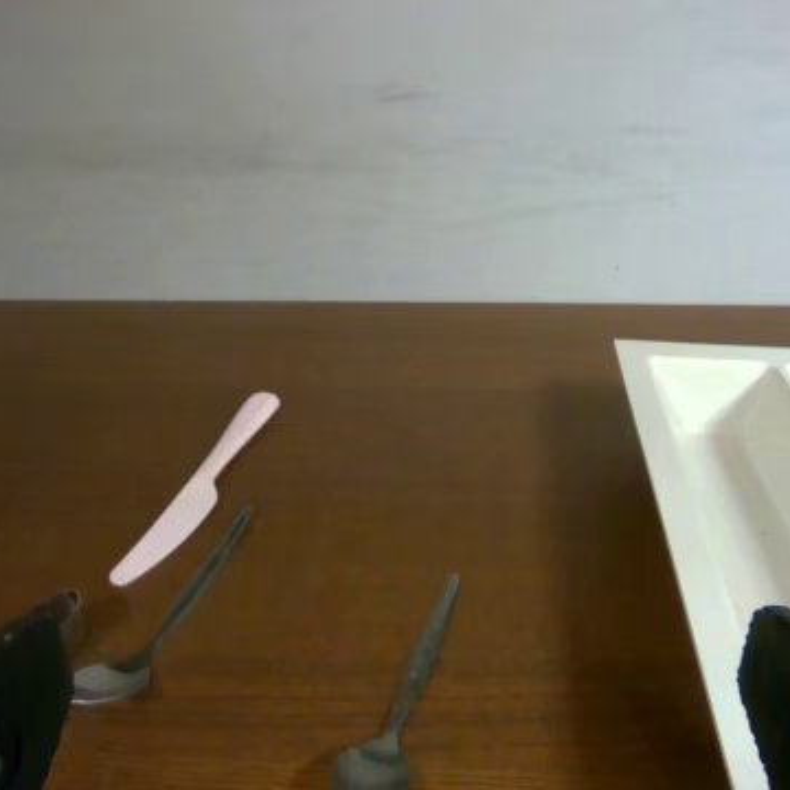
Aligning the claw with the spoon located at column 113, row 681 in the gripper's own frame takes 0.12 m to the left and 0.15 m down.
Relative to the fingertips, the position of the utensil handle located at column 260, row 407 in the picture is higher.
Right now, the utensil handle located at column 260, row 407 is 0.38 m from the gripper tips.
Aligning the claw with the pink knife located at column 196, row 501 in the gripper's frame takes 0.11 m to the left and 0.15 m down.
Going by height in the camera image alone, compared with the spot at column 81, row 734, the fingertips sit higher.
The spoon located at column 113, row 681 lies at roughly 0.28 m from the camera.
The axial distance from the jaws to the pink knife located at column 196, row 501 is 0.25 m.
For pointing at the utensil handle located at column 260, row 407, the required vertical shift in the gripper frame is down.
